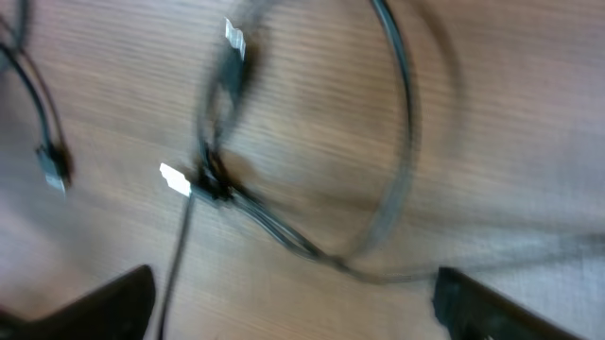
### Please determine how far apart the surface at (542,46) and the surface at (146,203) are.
189 mm

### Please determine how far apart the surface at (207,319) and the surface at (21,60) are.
198 mm

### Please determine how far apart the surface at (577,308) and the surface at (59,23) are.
244 mm

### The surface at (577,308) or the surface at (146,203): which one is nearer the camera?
the surface at (577,308)

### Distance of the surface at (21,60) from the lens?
148 mm

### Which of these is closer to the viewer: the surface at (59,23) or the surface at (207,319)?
the surface at (59,23)

